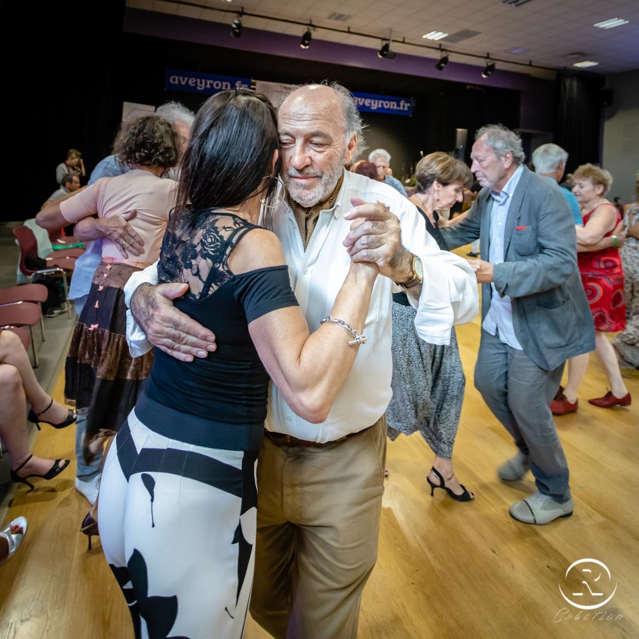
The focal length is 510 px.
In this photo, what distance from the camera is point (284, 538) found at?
151 cm

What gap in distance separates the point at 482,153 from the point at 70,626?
260cm

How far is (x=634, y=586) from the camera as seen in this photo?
6.88 ft

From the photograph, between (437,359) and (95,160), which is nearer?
(437,359)

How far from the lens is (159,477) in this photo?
988 millimetres

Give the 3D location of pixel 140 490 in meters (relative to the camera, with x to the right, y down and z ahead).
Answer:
(-0.35, 0.33, 0.99)

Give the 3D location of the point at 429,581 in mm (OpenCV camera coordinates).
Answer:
(456, 1093, 2121)

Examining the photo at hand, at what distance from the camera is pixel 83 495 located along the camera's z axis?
2.60 m

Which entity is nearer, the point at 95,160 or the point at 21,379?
the point at 21,379

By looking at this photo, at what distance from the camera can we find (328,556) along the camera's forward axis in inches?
51.4

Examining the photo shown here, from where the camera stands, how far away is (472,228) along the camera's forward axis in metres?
2.76

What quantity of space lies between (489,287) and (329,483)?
159 centimetres

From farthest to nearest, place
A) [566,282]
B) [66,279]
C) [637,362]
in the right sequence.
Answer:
1. [66,279]
2. [637,362]
3. [566,282]

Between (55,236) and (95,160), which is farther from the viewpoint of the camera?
(95,160)

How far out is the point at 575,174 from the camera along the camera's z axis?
398 centimetres

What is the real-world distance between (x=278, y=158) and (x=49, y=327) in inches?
183

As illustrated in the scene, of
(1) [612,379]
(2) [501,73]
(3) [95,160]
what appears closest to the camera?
(1) [612,379]

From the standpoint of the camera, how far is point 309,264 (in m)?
1.29

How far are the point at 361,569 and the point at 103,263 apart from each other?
1.60m

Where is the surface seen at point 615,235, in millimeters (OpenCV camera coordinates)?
(2175, -617, 3742)

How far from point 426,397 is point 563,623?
1.06 meters

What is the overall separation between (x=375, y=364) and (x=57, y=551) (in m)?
1.84

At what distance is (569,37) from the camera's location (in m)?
10.7
